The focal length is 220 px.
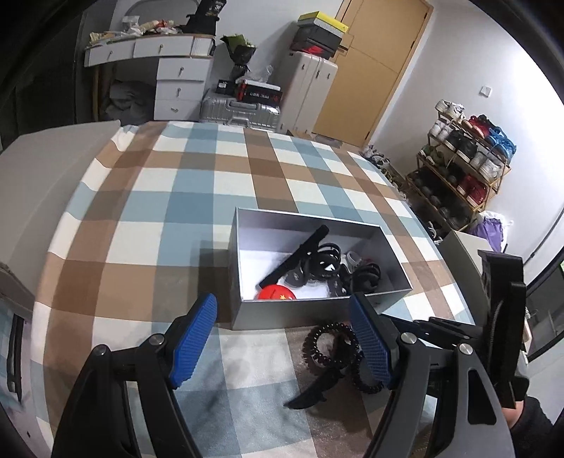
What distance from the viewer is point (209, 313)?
103mm

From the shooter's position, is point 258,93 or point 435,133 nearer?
point 258,93

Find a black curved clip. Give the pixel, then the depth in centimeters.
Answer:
[317, 388], 15.8 centimeters

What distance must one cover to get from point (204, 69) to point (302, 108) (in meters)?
0.71

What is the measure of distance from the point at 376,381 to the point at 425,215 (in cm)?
157.0

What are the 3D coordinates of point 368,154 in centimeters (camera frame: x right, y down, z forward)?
(82.4, -82.9, 185.0)

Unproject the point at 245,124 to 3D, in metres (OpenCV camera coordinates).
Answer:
(-0.216, -0.672, 1.118)

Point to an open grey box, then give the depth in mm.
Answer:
(317, 310), 176 mm

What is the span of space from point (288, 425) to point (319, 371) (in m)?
0.06

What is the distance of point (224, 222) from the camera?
0.27 m

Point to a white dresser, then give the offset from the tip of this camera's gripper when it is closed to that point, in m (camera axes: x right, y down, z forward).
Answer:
[176,70], offset (-0.651, -1.082, 0.777)

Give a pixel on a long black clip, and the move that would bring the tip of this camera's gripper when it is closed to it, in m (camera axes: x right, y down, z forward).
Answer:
[296,255], offset (0.015, -0.019, 0.095)

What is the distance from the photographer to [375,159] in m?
1.78

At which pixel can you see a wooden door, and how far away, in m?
(370, 70), 1.467 m

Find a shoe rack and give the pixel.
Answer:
(464,166)

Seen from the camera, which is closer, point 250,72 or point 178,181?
point 178,181

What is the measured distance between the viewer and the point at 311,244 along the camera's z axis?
224mm

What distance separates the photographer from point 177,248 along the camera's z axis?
0.724 feet

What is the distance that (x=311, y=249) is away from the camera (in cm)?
22.5

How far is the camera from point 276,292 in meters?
0.21

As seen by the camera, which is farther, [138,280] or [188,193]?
[188,193]

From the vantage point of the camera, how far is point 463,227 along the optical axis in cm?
106.3

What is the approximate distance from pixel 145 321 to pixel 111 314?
38 mm
